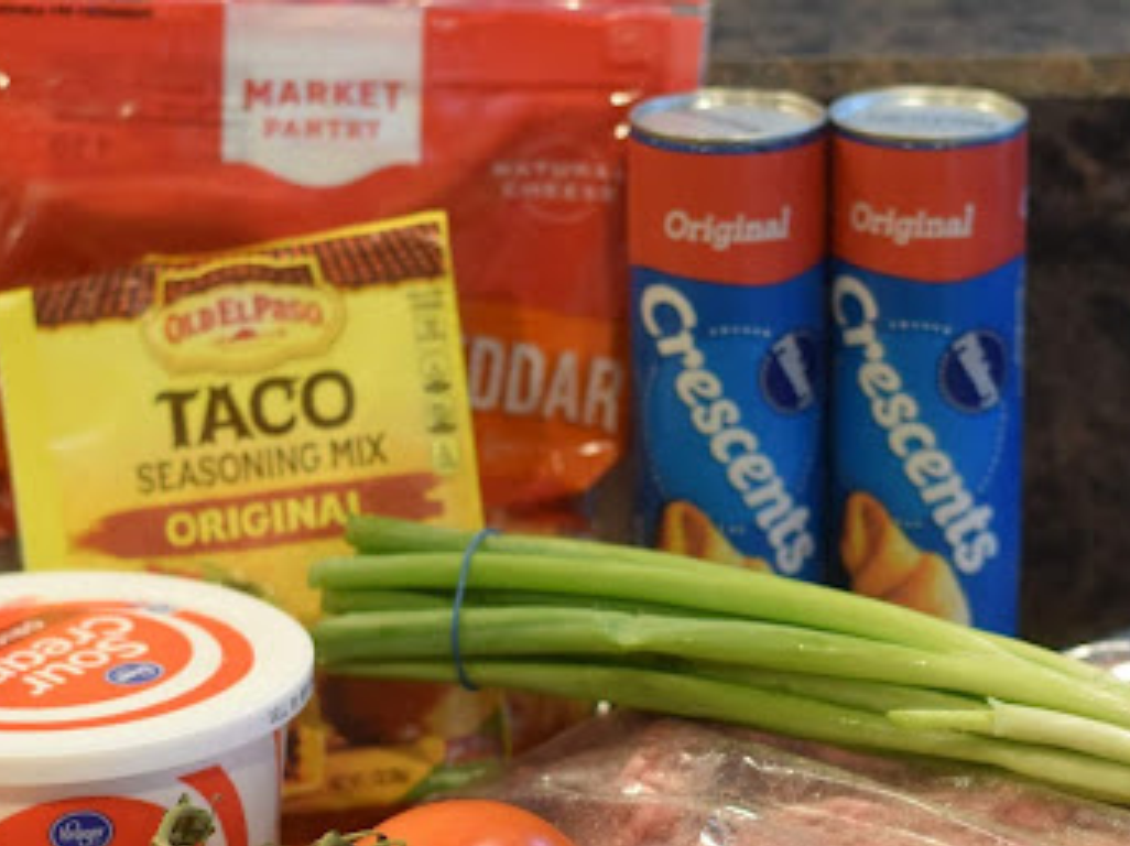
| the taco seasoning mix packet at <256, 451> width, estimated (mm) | 127 |
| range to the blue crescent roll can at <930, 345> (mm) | 986 |
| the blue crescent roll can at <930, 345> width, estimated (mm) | 46 |
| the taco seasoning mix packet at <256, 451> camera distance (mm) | 1015 |
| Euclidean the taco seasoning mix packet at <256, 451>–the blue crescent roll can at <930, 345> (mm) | 174 |
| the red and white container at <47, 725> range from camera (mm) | 897 |
